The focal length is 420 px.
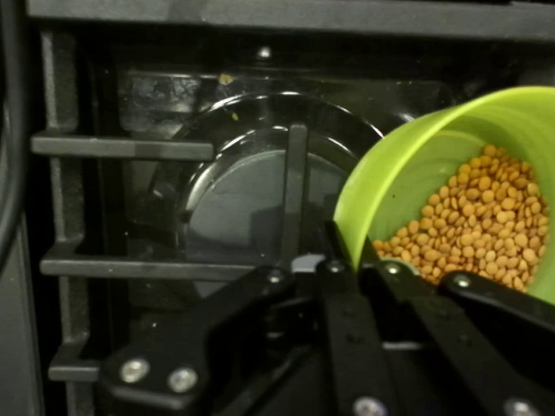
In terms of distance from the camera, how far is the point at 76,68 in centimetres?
21.3

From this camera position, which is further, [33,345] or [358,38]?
[33,345]

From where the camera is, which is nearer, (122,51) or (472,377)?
(472,377)

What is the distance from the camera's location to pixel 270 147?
23.1 cm

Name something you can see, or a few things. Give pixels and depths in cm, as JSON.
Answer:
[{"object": "grate", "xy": [126, 148], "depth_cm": 19.1}]

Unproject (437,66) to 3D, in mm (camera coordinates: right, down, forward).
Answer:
(89, -79, 238)

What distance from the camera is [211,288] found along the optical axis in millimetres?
241

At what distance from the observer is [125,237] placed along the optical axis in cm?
27.8

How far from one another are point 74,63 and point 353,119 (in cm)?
15.6

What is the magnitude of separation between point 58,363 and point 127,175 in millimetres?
114

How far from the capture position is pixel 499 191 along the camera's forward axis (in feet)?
0.655

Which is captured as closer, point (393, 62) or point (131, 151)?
point (131, 151)

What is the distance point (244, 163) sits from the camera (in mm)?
227

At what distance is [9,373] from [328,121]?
229mm

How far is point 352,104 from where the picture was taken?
0.255 meters

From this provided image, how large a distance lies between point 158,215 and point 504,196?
0.197 m

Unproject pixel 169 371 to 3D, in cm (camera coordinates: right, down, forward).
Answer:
(-2.2, 3.3, 8.5)

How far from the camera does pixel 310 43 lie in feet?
0.657
